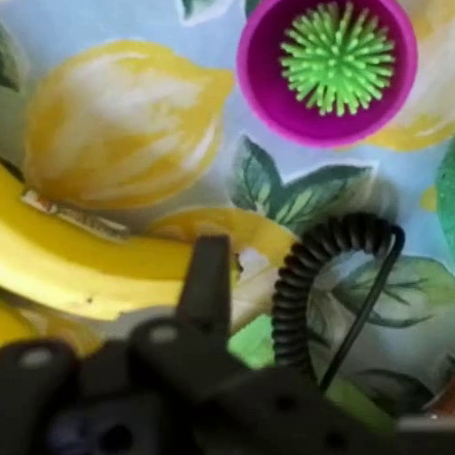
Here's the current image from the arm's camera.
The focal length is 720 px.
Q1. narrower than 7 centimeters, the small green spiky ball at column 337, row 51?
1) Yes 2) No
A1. 1

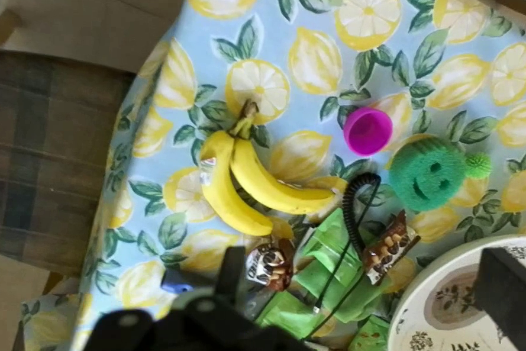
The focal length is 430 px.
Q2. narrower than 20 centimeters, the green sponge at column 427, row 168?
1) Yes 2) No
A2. 1

